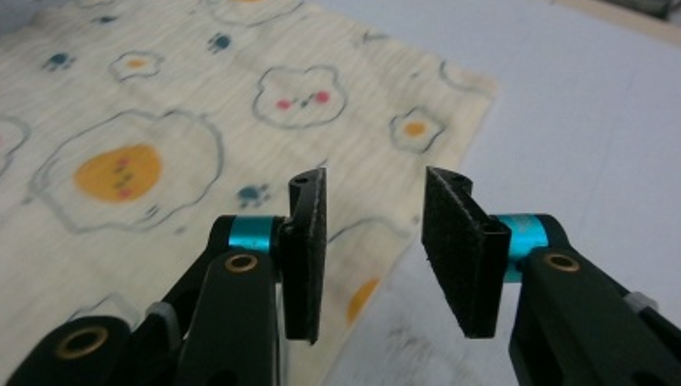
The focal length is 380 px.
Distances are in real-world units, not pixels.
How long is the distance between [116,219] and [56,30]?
16.4 centimetres

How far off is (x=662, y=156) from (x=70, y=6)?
1.262 ft

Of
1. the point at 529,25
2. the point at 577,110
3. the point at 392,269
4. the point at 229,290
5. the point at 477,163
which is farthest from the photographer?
the point at 529,25

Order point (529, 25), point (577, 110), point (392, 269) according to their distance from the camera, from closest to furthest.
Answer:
point (392, 269), point (577, 110), point (529, 25)

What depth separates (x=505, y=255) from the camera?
0.244 ft

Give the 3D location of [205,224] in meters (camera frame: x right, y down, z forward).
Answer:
(-0.061, 0.014, 0.169)

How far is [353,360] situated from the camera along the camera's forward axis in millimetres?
141

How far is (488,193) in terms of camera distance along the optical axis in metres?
0.187

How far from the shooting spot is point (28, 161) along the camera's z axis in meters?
0.184

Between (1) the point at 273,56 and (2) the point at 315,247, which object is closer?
(2) the point at 315,247

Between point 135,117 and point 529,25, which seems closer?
point 135,117

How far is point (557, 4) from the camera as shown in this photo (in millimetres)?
292

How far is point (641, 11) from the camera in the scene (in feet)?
5.018

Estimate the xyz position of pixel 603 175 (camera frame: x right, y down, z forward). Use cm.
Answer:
(13.7, -0.9, 19.7)

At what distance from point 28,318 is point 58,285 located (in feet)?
0.047

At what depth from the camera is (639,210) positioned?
18.6cm

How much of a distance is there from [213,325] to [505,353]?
0.129m

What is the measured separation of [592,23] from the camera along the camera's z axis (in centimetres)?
27.9

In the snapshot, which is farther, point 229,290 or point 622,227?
point 622,227

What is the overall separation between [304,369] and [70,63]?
225 millimetres

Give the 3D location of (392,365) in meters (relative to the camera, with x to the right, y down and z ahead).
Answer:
(0.019, 0.064, 0.141)

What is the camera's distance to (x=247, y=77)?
22.5cm

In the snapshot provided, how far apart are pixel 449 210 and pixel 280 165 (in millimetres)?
116
